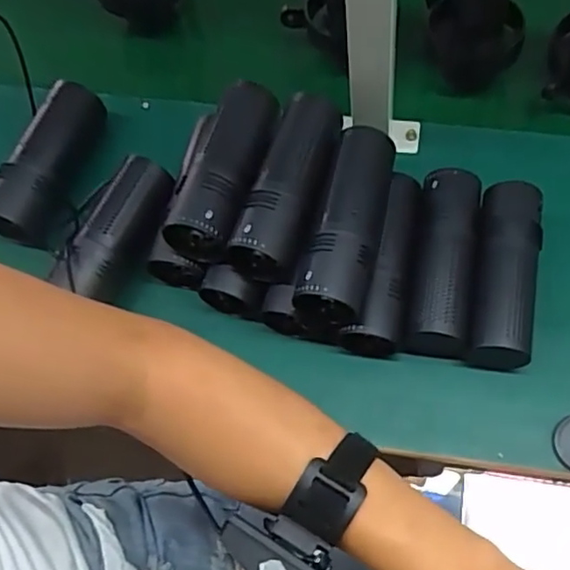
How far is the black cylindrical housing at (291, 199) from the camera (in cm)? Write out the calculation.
Endpoints: (324, 97), (250, 277)
Real size ~ 16.8 cm
Apparent size = sqrt((324 - 250)**2 + (277 - 97)**2) = 195 px
Focal length ~ 610 px
Depth = focal length * real size / apparent size = 610 * 16.8 / 195 = 52.6 cm
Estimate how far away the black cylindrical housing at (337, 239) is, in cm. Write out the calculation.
Endpoints: (371, 127), (319, 328)
Real size ~ 17.7 cm
Apparent size = sqrt((371 - 319)**2 + (328 - 127)**2) = 208 px
Depth = focal length * real size / apparent size = 610 * 17.7 / 208 = 51.9 cm
